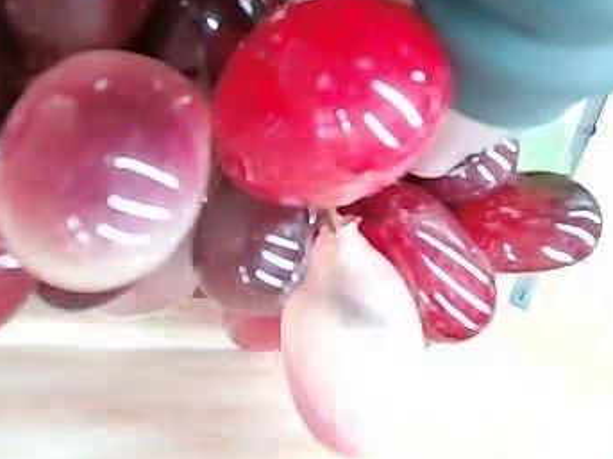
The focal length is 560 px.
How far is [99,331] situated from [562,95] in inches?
3.52

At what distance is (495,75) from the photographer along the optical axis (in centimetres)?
6.9

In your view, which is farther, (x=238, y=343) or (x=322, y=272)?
(x=238, y=343)

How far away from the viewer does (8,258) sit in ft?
0.24

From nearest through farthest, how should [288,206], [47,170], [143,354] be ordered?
[47,170] < [288,206] < [143,354]

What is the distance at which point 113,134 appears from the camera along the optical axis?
62 millimetres

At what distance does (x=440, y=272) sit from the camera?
0.10 m

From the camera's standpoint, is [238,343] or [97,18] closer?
[97,18]

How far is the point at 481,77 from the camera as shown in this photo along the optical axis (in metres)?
0.07

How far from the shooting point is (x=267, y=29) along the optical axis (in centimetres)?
7.2

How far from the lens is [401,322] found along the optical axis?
0.09 metres

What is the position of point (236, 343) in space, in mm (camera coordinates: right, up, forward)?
(-16, -25, 126)

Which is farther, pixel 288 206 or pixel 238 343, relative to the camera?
pixel 238 343

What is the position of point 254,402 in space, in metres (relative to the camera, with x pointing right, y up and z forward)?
(-0.011, -0.036, 0.120)

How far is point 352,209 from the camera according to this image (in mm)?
101

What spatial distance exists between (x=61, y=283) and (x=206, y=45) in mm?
39

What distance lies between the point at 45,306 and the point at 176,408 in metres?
0.03

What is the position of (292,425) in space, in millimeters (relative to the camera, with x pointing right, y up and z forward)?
(-3, -41, 122)

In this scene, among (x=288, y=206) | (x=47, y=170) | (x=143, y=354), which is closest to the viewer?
(x=47, y=170)

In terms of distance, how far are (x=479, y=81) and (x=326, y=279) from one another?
38 mm

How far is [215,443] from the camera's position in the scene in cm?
10.6

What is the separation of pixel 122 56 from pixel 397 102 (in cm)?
3.4

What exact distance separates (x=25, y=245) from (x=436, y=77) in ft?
0.18
